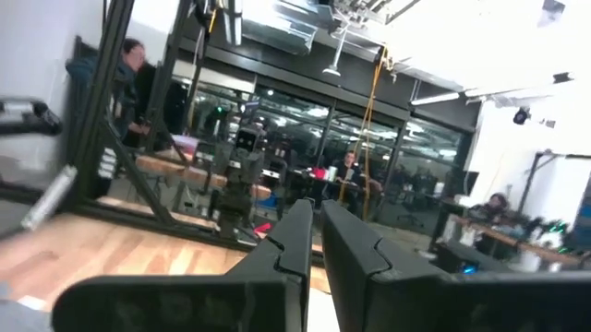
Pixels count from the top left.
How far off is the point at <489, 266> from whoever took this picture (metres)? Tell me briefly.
I'd estimate 2.79 m.

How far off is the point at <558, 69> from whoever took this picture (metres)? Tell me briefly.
I'd estimate 3.39 m.

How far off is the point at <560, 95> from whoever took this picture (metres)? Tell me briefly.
I'd estimate 3.73 m.

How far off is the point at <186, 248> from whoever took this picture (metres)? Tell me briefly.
I'd estimate 0.68 m.

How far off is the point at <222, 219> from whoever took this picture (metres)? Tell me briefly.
I'd estimate 0.75 m.

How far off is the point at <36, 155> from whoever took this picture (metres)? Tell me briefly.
I'd estimate 3.47 m.

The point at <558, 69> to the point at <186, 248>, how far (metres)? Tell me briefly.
It comes to 4.42 m.

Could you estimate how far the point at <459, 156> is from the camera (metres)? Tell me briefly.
Roughly 4.61 m from the viewpoint.

